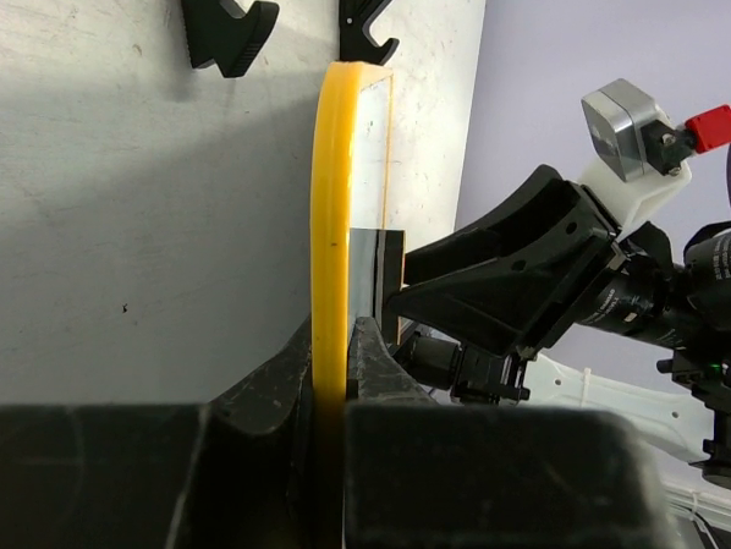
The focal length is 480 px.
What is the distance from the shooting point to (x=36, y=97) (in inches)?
5.43

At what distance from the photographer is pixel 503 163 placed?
804mm

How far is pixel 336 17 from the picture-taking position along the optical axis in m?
0.298

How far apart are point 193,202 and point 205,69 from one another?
5.7cm

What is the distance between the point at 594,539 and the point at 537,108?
834 millimetres

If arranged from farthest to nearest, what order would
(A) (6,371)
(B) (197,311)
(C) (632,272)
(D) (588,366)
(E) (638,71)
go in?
(D) (588,366) > (E) (638,71) > (C) (632,272) > (B) (197,311) > (A) (6,371)

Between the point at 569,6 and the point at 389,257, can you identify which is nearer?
the point at 389,257

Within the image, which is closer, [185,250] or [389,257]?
[185,250]

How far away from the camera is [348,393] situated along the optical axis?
0.088m

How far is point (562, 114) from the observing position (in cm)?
75.8

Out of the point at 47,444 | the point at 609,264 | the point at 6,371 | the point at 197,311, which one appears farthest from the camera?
the point at 609,264

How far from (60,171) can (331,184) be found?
11.6 cm

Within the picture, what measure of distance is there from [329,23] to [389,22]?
10.9 centimetres

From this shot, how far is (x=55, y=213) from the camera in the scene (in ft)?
0.493

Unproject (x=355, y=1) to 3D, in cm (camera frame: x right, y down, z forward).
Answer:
(-0.6, -16.9, 29.5)

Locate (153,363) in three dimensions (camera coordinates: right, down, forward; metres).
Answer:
(-0.091, 0.038, 0.204)

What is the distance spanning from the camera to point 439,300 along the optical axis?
0.935 ft

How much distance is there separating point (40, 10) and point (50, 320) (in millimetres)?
95

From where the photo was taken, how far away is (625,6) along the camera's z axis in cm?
70.2

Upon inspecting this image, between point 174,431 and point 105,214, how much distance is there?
0.517ft

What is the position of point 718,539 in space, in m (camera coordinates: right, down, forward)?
(0.578, 0.435, 0.792)

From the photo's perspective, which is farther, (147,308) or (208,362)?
(208,362)

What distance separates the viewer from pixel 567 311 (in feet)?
0.905
